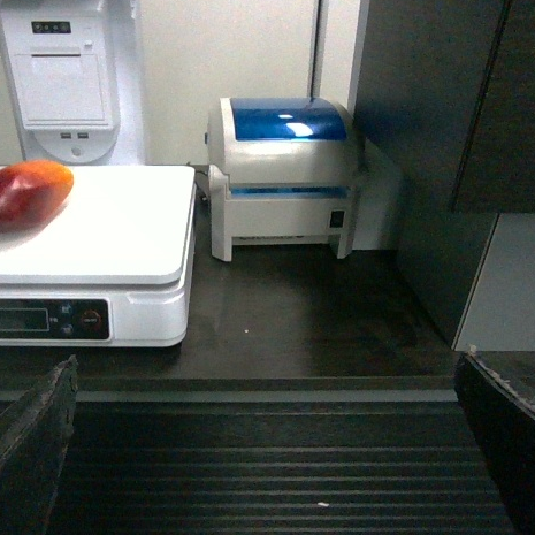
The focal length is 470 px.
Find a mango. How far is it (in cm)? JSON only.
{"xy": [20, 195], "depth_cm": 40.3}
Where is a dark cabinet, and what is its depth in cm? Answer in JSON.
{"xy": [451, 134], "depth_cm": 29.0}
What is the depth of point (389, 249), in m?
0.587
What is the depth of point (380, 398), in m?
0.408
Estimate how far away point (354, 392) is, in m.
0.408
